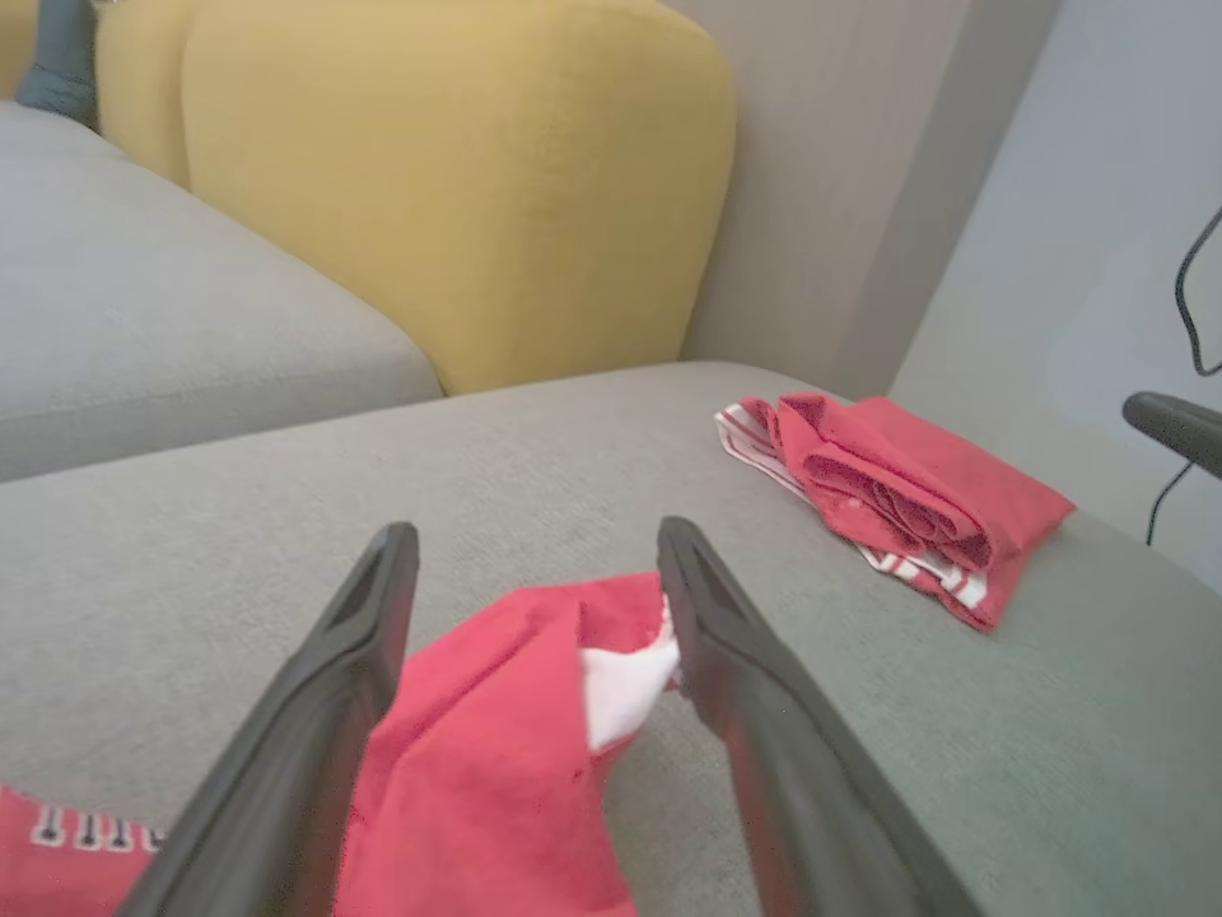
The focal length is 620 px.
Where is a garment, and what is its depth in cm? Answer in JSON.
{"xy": [948, 517], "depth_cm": 31.3}
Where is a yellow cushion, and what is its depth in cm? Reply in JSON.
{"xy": [467, 148], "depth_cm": 59.3}
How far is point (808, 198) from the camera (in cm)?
68.5
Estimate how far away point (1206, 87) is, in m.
0.59
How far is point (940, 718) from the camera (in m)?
0.26
